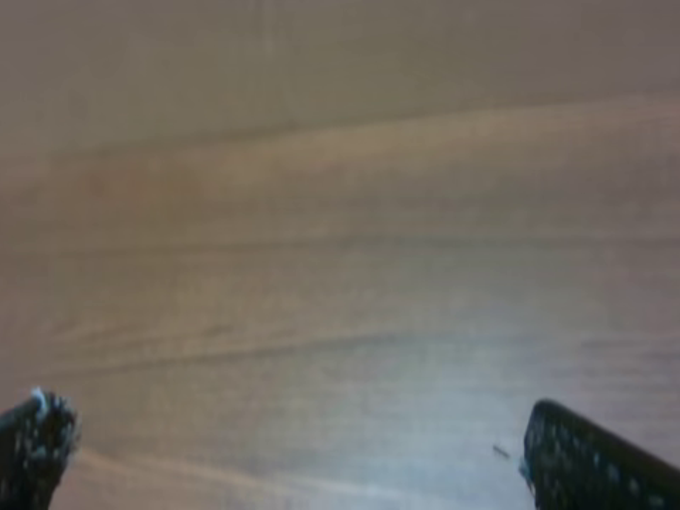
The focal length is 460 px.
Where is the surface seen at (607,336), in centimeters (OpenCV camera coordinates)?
(19.7, 6.0, 35.5)

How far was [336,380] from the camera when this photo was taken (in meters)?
0.381

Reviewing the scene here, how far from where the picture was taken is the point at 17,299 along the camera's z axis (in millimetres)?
508

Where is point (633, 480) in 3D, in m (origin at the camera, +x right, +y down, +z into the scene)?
(0.042, 0.032, 0.069)

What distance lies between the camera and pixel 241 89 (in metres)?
0.511

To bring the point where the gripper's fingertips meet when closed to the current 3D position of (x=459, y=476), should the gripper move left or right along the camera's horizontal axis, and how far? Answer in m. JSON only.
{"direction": "right", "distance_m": 0.091}

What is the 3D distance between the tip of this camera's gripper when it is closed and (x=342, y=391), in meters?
0.291

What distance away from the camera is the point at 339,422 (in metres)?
0.363

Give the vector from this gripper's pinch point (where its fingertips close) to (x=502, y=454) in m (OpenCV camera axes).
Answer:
(0.120, 0.105, 0.235)

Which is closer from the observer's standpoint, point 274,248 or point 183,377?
point 183,377

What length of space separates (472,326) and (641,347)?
11.5 centimetres

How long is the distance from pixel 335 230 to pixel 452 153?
14.3 cm

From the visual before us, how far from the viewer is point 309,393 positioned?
38.0 cm

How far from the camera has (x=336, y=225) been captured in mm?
460

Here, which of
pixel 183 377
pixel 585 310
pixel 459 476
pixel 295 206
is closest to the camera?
pixel 459 476

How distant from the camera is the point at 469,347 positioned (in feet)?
1.218

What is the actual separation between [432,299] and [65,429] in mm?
339

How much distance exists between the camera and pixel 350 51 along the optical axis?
0.460 meters

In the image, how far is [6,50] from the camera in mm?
488

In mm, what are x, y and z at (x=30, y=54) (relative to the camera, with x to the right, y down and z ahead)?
(-351, -228, 491)

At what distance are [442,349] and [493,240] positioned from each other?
0.110 metres

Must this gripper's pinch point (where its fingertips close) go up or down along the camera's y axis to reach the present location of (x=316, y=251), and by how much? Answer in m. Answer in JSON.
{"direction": "up", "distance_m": 0.038}

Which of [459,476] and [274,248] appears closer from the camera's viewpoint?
[459,476]

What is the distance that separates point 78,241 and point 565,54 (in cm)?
56.2

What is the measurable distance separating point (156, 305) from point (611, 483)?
449 mm

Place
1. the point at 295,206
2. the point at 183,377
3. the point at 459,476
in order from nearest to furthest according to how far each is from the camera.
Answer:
the point at 459,476 < the point at 183,377 < the point at 295,206
